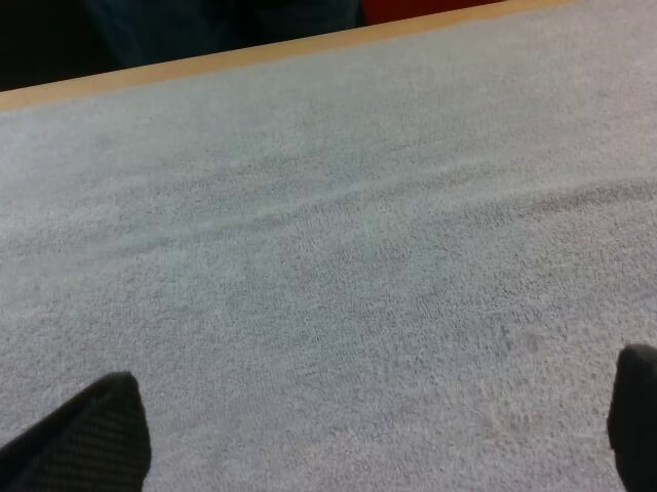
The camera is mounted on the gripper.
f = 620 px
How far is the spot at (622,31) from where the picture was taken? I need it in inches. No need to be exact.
19 in
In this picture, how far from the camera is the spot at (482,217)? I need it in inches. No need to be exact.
15 in
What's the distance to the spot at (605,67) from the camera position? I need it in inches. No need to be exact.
18 in
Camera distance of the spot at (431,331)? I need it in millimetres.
319 mm
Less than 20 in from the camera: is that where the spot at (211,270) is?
yep
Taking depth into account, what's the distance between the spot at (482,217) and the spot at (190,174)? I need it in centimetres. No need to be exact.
21 cm
